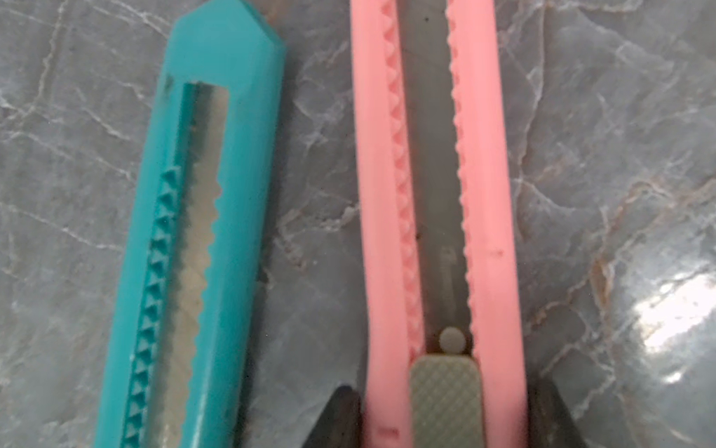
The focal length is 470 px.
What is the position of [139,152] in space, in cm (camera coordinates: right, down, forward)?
(-4.7, -1.6, 11.3)

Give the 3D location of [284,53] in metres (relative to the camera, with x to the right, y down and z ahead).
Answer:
(-0.014, -0.033, 0.097)

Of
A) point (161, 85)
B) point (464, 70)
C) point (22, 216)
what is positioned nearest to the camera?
point (464, 70)

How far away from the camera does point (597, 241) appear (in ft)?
0.286

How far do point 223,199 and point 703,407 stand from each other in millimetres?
101

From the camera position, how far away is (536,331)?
9.4cm

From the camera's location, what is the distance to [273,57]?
0.309 ft

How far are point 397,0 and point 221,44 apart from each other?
0.118 ft

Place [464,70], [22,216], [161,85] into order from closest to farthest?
[464,70]
[161,85]
[22,216]

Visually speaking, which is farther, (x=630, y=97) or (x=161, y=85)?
(x=161, y=85)

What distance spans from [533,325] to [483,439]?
0.074 feet

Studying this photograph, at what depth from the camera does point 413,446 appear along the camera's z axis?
8.8 centimetres

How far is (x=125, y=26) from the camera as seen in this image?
10.8 cm

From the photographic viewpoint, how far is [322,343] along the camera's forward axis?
108 mm

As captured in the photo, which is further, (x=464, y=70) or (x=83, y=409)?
(x=83, y=409)

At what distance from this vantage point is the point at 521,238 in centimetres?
9.2

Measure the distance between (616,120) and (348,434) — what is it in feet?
0.234

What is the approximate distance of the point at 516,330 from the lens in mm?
84

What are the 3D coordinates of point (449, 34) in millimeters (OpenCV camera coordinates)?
(17, -32, 81)

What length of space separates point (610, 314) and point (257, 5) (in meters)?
0.092

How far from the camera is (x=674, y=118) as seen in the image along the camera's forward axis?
3.10 inches

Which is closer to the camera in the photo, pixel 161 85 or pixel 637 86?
pixel 637 86

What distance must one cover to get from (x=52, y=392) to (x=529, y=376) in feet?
0.363
